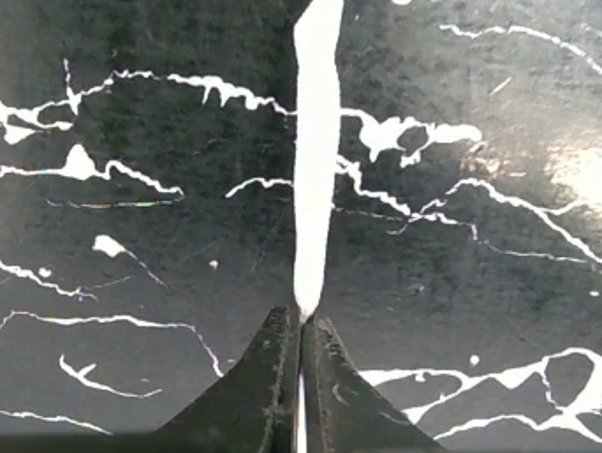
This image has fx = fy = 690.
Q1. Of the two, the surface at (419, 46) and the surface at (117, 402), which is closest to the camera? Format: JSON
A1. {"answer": "surface at (419, 46)"}

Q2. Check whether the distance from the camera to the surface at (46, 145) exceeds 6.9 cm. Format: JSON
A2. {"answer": true}

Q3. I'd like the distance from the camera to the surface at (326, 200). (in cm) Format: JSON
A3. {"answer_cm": 16.1}

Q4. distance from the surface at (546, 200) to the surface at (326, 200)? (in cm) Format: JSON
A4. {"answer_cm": 5.1}

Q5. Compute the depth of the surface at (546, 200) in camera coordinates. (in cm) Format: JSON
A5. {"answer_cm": 15.8}

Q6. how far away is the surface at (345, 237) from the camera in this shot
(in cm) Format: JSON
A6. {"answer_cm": 16.4}

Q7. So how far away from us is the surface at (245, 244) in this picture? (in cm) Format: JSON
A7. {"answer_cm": 16.6}

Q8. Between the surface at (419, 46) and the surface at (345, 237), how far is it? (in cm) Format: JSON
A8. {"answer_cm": 4.7}

